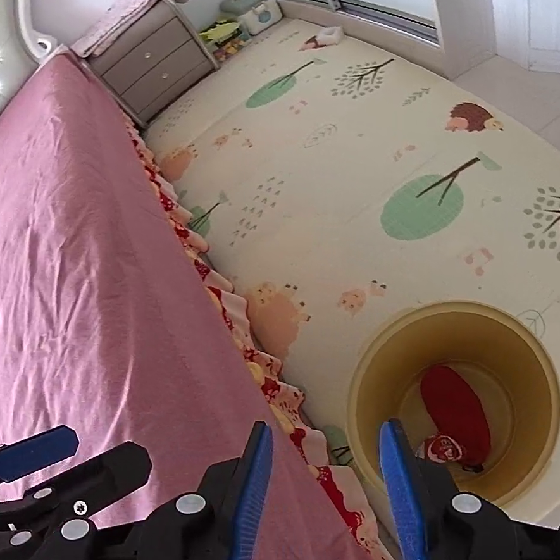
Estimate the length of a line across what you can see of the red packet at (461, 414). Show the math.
Real span ≈ 9.5 cm
Opposite edges: (436, 429), (481, 403)
Span in the image = √((481 − 436)² + (429 − 403)²) = 52 px
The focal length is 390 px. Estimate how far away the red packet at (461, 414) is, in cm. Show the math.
Depth = focal length × real span / span in the image = 390 × 9.5 / 52 = 71.2 cm
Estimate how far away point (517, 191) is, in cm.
78.0
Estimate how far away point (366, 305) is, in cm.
82.4
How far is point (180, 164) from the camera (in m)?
1.186
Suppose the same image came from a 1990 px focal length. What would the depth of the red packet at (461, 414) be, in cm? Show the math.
Depth = focal length × real span / span in the image = 1990 × 9.5 / 52 = 363.6 cm
